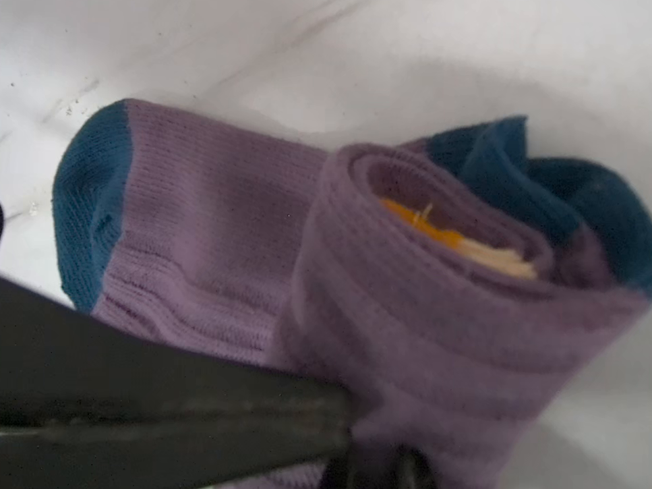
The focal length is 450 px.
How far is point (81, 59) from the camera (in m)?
0.18
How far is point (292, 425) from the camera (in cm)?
6.7
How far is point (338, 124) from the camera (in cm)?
12.0
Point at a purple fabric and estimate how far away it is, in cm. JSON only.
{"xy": [459, 380], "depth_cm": 7.5}
